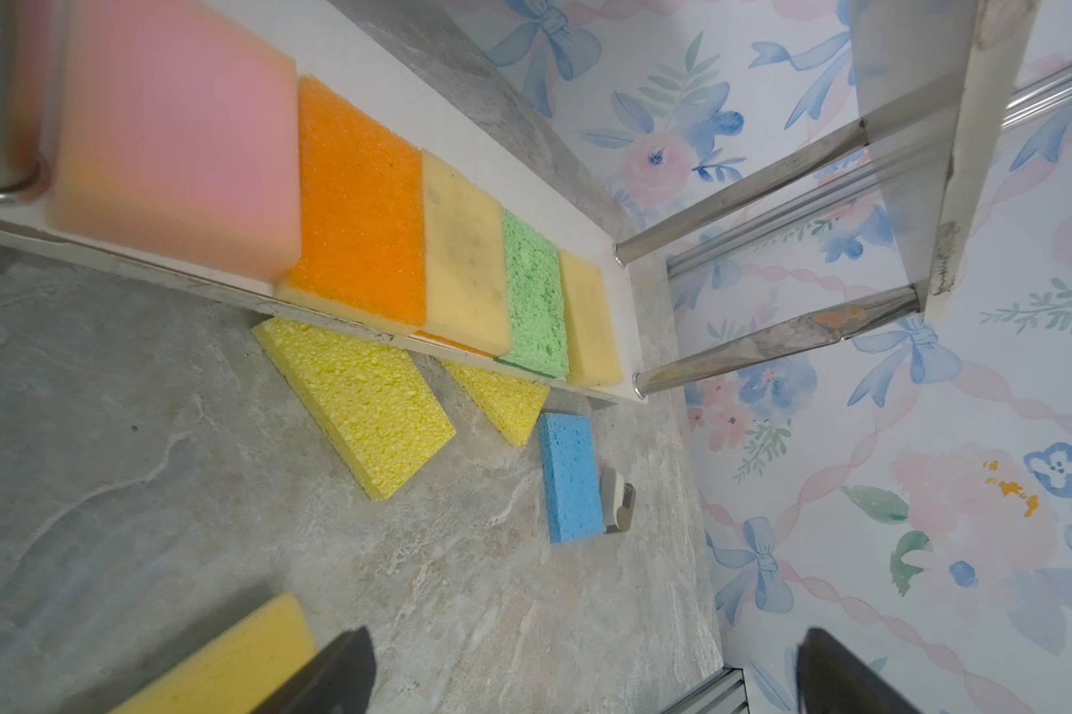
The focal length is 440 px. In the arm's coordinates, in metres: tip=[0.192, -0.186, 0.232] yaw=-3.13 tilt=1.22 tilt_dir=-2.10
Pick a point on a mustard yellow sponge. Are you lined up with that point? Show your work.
Mustard yellow sponge: pixel (167, 693)
Going straight down, the gripper lands at: (218, 640)
Offset right in the image ≈ -0.013 m
Offset up in the image ≈ -0.018 m
Image right, in the arm's axes = (cos(yaw), sin(yaw)) = (cos(-3.13), sin(-3.13)) = (-1.000, -0.012)
Image up, in the arm's axes = (-sin(yaw), cos(yaw)) = (0.012, -1.000)
Move = offset right × image right + offset up × image up = -0.013 × (-1.000, -0.012) + (-0.018) × (0.012, -1.000) = (0.013, 0.018) m
New position = tip + move = (0.192, -0.186) + (0.013, 0.018) = (0.205, -0.168) m
Distance to move = √(0.013² + 0.018²) = 0.022 m
Lined up (within 0.02 m)? 0.022 ≥ 0.02, so no
